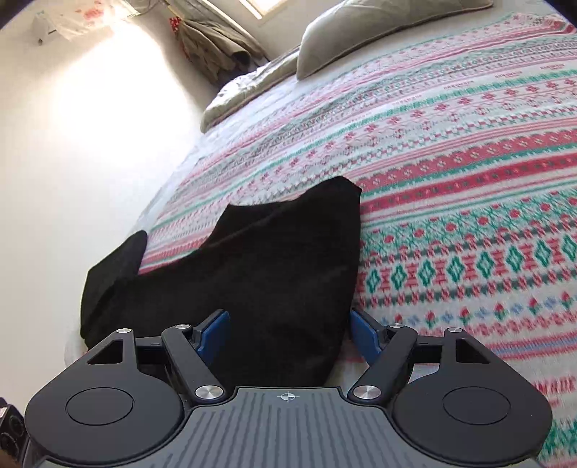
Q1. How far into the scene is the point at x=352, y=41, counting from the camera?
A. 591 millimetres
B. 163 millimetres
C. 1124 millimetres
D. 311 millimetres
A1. A

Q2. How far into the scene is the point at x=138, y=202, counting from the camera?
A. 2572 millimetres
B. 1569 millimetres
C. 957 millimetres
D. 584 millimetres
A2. B

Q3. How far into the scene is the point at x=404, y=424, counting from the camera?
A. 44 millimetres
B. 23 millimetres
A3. A

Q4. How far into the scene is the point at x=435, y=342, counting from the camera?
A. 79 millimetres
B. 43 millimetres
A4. A

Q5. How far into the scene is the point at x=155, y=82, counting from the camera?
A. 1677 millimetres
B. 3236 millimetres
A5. A

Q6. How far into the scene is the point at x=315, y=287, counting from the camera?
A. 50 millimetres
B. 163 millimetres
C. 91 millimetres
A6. B

